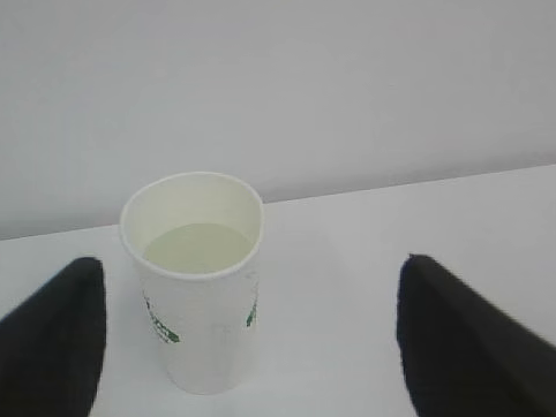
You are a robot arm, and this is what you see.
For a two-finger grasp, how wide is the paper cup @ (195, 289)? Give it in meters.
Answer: 0.065 m
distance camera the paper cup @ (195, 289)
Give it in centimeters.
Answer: 27.9 cm
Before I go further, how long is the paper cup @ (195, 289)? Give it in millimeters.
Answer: 131 mm
